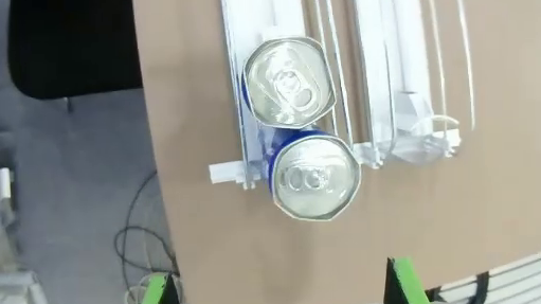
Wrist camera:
Query: Would the can @ column 287, row 81 go between two walls 7 centimetres apart? Return a boolean.
Result: true
Query: please estimate depth for the can @ column 287, row 81
Measure in cm.
Result: 20 centimetres
